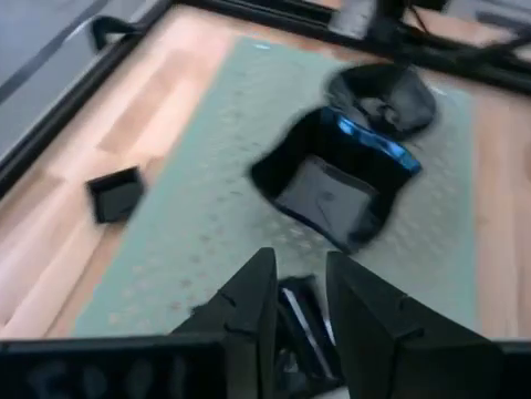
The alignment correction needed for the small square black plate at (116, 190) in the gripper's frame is 193 mm to the left and 72 mm down.
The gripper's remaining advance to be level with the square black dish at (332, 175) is 157 mm.
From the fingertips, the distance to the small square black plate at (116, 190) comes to 362 mm.
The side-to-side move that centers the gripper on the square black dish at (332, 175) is 33 mm to the right.
